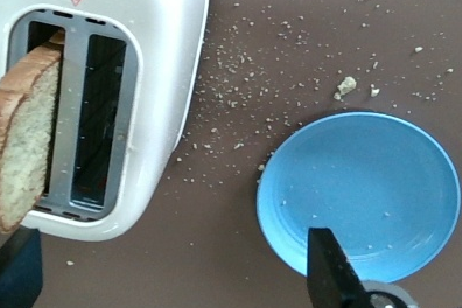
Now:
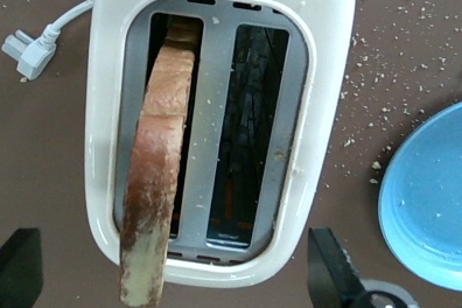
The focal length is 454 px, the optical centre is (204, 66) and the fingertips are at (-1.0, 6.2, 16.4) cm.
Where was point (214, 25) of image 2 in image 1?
[72, 33]
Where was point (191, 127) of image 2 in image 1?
[58, 109]
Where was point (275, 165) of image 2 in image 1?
[119, 143]
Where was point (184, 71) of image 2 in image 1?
[43, 64]
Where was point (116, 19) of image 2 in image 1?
[1, 23]
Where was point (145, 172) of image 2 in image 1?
out of view
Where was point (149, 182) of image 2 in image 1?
out of view
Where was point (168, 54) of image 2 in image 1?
[39, 51]
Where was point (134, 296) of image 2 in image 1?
out of view
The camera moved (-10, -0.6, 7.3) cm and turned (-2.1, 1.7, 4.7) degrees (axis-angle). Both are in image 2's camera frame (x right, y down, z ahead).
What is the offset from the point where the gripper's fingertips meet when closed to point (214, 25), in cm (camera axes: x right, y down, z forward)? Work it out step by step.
In image 1: (72, 33)
Lens distortion: small
Corrected for the turn = (72, 33) rotated by (2.1, -1.7, -4.7) degrees = (54, 27)
Disparity in x = 54 - 214 = -160 px
Pixels from centre = 54 - 204 = -150 px
Depth = (focal length * move right - pixels from centre * move ahead) / disparity = (454 * (-10) - (-150) * 7.3) / (-160) = (-4540 - (-1095)) / (-160) = -3445 / (-160) = 21.5 cm
Right of the camera = (x - centre x) * depth / focal length = (214 - 204) * 21.5 / 454 = 0.5 cm
Down from the camera = (y - centre y) * depth / focal length = (25 - 66) * 21.5 / 454 = -1.9 cm
Offset = (right, down, depth) - fingertips = (0.5, -1.9, 21.5) - (-1.0, 6.2, 16.4) = (1.5, -8.1, 5.1) cm
If I closed now, would that point be between the fingertips? no
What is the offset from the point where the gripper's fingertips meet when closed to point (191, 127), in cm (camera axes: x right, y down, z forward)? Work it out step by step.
In image 1: (58, 109)
Lens distortion: small
Corrected for the turn = (58, 109) rotated by (2.1, -1.7, -4.7) degrees = (47, 105)
Disparity in x = 47 - 191 = -144 px
Pixels from centre = 47 - 204 = -157 px
Depth = (focal length * move right - pixels from centre * move ahead) / disparity = (454 * (-10) - (-157) * 7.3) / (-144) = (-4540 - (-1146.1)) / (-144) = -3393.9 / (-144) = 23.6 cm
Right of the camera = (x - centre x) * depth / focal length = (191 - 204) * 23.6 / 454 = -0.7 cm
Down from the camera = (y - centre y) * depth / focal length = (127 - 66) * 23.6 / 454 = 3.2 cm
Offset = (right, down, depth) - fingertips = (-0.7, 3.2, 23.6) - (-1.0, 6.2, 16.4) = (0.3, -3.0, 7.2) cm
If I closed now, would that point be between the fingertips? no
